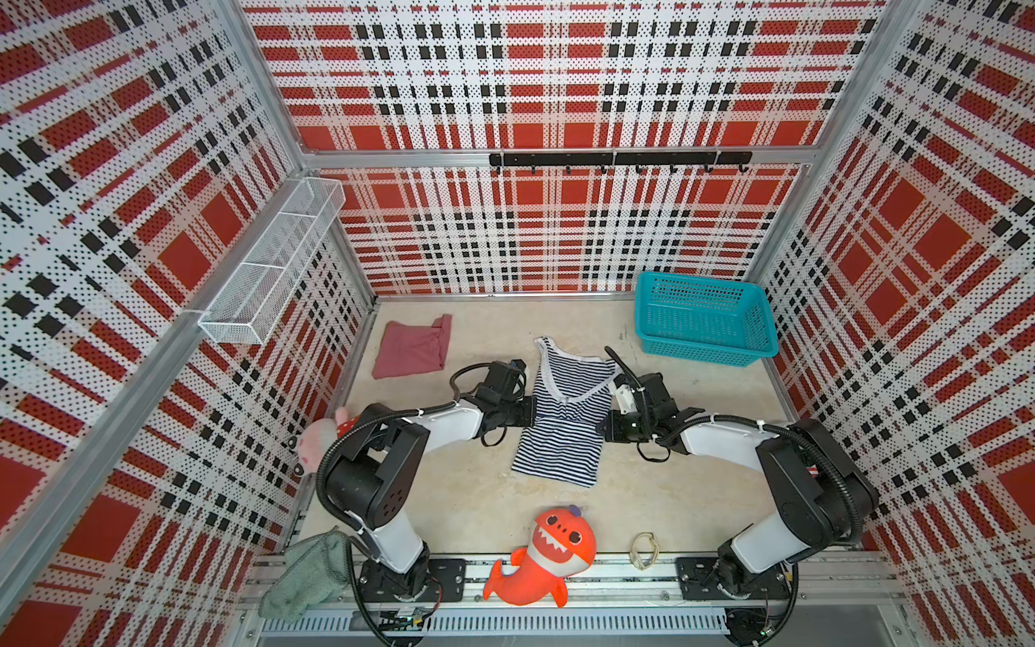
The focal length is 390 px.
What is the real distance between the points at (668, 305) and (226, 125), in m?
1.119
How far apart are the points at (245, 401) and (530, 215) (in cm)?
76.7
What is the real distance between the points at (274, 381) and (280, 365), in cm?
3.5
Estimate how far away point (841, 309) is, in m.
0.873
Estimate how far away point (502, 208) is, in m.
1.049
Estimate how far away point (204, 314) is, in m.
0.625
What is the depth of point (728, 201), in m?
1.031
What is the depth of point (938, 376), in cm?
66.3
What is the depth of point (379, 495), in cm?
46.3
